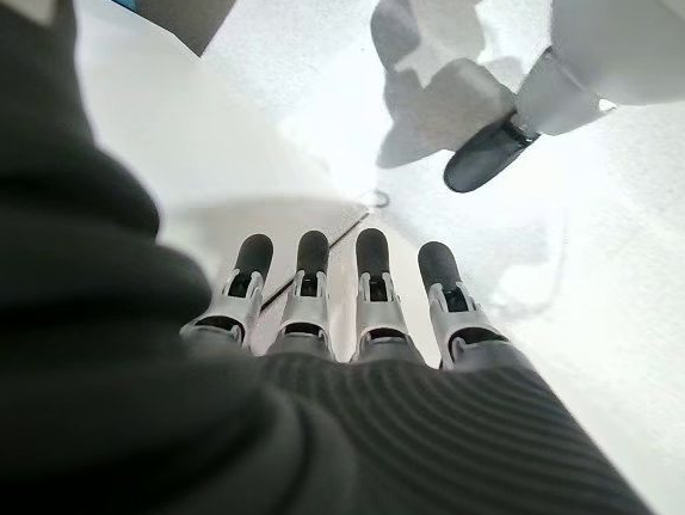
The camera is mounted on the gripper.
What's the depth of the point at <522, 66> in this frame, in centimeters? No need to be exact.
Approx. 49 centimeters

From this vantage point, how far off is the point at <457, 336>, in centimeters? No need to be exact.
Approx. 9 centimeters

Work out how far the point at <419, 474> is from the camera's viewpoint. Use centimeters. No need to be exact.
Approx. 5 centimeters

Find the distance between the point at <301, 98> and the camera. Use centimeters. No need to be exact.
Approx. 55 centimeters

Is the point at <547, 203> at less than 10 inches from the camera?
No

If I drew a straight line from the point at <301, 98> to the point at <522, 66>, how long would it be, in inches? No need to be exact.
Approx. 12 inches

